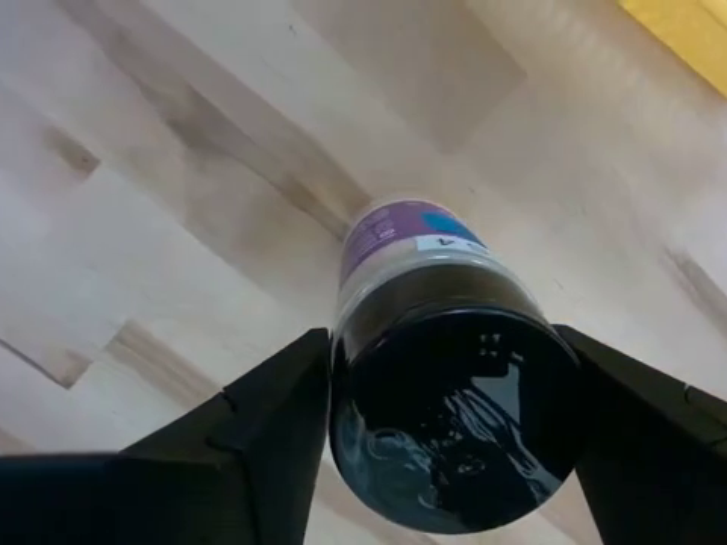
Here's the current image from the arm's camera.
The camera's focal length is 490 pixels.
Identify the one closer to the camera: point (300, 462) or point (283, 146).
=> point (300, 462)
Find the distance between point (670, 255) and the camera. In millimetres, please. Number only.
=> 196
Give me the range from the camera to point (355, 318). In millimetres, please. Number only.
=> 92
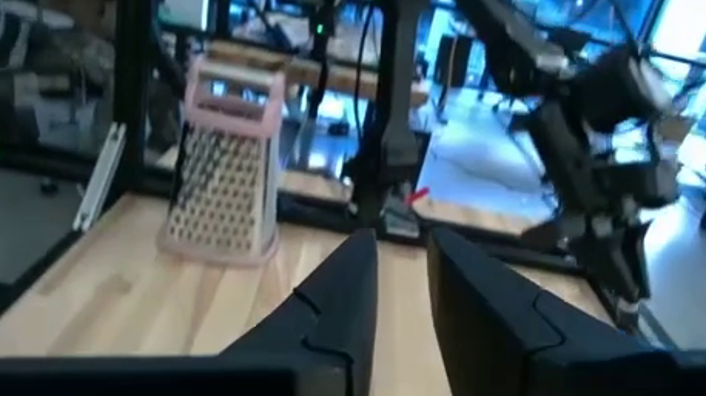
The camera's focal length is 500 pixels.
Identify the one closer to the camera: point (544, 54) or point (187, 11).
=> point (544, 54)
Find the distance between point (529, 187) and the camera. In millimetres, please. Number only.
=> 3209
Give me the range from the camera to point (444, 122). In millimetres, please. Number only.
=> 4140
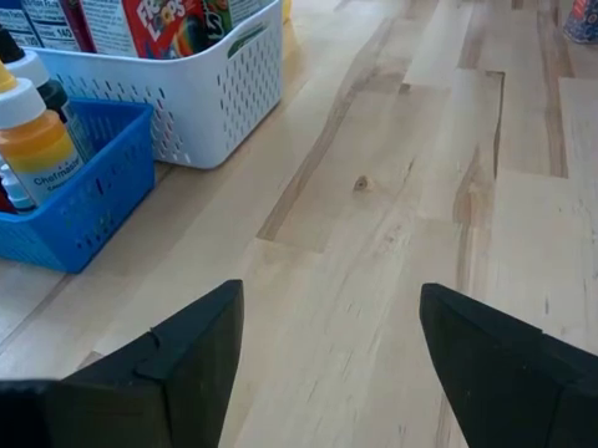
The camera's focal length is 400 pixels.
Identify the one closer to the camera: point (401, 239) or point (594, 149).
=> point (401, 239)
Find the distance between point (141, 194) and the camera. In millimetres, please. Number only.
=> 271
Give me the range from the camera to point (102, 331). In millimetres, please. Number only.
=> 204
